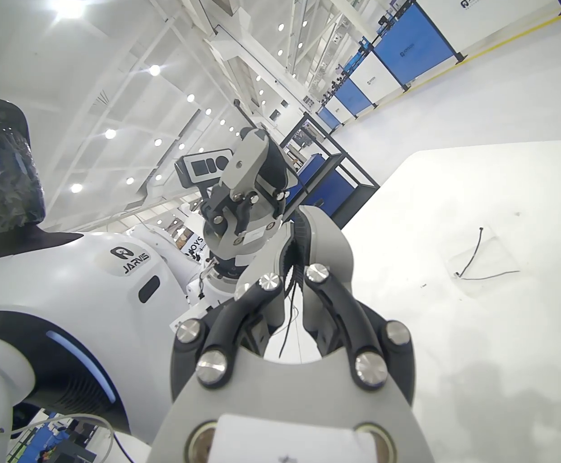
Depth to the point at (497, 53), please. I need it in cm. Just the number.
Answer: 190.9
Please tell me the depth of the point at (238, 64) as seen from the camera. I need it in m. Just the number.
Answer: 5.112
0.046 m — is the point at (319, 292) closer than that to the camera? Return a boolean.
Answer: false
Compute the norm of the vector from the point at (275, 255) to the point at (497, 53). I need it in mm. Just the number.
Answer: 3469
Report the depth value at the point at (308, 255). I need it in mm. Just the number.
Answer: 103
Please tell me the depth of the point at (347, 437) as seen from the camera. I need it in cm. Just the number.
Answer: 4.6
